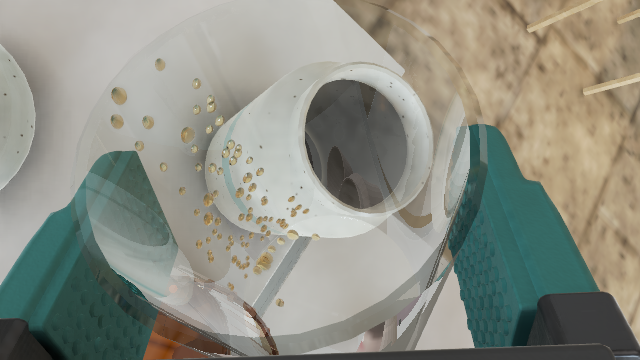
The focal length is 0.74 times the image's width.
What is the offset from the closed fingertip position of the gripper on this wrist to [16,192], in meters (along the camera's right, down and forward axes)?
(-0.243, 0.006, 0.261)

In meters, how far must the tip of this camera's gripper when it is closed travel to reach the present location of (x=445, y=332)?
0.72

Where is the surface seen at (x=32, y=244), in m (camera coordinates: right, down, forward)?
(-0.059, 0.013, 0.098)

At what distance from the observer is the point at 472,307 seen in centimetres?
10.8

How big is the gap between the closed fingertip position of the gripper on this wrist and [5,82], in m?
0.30

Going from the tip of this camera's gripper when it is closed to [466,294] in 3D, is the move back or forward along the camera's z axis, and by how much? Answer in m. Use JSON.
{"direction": "back", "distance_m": 0.018}

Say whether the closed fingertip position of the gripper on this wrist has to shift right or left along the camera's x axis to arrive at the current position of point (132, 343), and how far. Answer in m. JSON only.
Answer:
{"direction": "left", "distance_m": 0.039}

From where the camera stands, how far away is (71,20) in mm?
420

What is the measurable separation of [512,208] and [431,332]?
730 mm

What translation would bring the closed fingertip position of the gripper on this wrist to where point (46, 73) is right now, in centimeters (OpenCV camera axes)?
(-22.8, -9.4, 27.7)

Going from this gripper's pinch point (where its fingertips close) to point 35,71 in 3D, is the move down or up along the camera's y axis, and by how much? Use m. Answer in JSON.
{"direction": "up", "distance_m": 0.095}

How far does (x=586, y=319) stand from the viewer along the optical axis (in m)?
0.07

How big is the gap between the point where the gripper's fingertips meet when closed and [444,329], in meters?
0.72

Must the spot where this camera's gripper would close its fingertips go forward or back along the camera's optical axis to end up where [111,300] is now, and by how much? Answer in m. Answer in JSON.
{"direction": "back", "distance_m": 0.025}

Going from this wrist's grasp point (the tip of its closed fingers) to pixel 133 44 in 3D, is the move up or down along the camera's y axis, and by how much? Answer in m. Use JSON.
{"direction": "up", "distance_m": 0.128}

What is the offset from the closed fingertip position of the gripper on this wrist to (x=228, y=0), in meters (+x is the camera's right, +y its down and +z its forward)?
(-0.087, -0.184, 0.351)

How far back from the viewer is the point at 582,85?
1879 mm

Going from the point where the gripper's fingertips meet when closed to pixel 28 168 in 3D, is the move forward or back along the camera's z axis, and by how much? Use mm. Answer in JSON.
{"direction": "forward", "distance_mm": 266}

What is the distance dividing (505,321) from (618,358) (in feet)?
0.06

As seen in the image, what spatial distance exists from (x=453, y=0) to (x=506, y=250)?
1725mm
